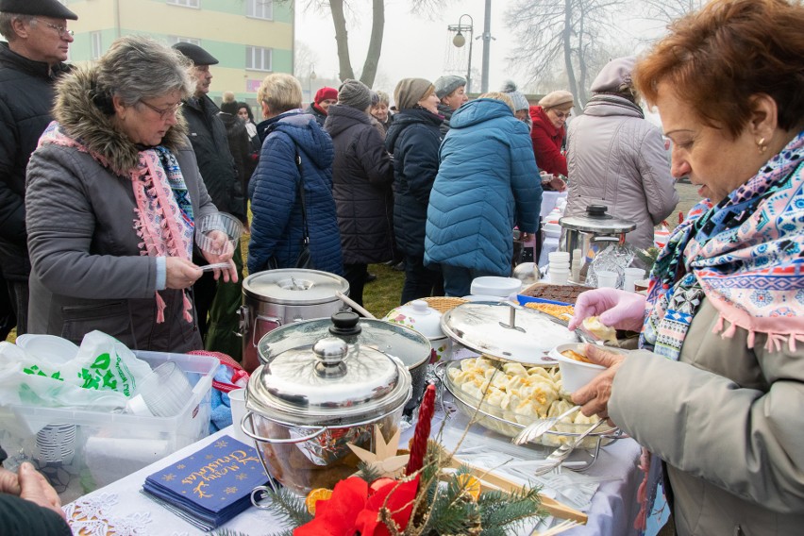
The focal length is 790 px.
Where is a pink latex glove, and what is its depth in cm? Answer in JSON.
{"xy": [610, 309], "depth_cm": 152.9}
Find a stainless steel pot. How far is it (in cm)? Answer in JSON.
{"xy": [360, 336], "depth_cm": 149.3}
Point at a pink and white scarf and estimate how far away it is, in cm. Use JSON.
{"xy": [150, 206], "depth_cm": 180.9}
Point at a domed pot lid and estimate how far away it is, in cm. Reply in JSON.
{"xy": [328, 384], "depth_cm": 115.0}
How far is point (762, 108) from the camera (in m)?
1.15
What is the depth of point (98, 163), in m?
1.74
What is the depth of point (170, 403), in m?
1.44
